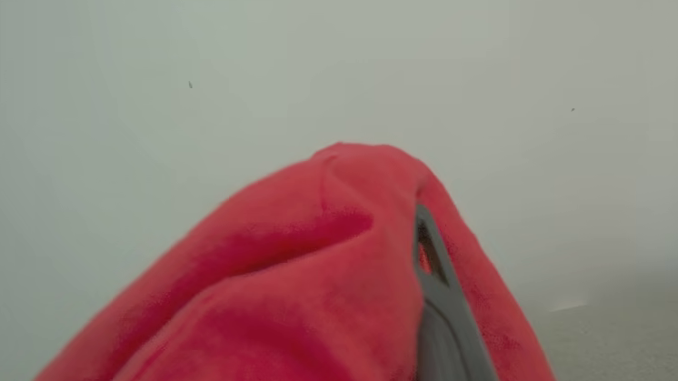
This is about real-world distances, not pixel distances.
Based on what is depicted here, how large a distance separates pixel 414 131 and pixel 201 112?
27.6 cm

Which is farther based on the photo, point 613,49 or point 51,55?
point 613,49

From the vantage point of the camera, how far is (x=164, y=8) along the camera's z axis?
19.77 inches

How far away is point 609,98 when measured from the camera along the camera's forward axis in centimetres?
63.3

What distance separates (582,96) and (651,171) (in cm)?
21.6

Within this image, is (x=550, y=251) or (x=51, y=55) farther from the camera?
(x=550, y=251)

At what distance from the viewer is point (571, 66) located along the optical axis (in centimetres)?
60.6

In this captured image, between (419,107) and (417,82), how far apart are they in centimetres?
3.5

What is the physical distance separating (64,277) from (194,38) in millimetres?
332

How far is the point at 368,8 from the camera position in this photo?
1.764ft

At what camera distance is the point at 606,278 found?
75.7 centimetres

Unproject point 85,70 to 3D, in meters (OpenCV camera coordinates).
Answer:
(-0.279, -0.133, 0.511)

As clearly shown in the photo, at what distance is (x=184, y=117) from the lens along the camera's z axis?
54.7cm

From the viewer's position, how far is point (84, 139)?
53.5 centimetres

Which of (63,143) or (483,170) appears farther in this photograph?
(483,170)

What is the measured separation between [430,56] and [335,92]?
0.449ft

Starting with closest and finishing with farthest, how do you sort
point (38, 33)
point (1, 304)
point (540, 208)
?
1. point (38, 33)
2. point (1, 304)
3. point (540, 208)

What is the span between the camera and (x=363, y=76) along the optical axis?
1.861ft

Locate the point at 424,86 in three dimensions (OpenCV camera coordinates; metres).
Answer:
(0.116, -0.140, 0.583)

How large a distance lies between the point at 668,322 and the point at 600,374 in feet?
0.37

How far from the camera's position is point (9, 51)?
491 millimetres

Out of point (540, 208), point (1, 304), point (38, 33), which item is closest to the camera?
point (38, 33)

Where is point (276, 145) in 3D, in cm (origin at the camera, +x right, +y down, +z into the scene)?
(-8.0, -5.6, 57.8)
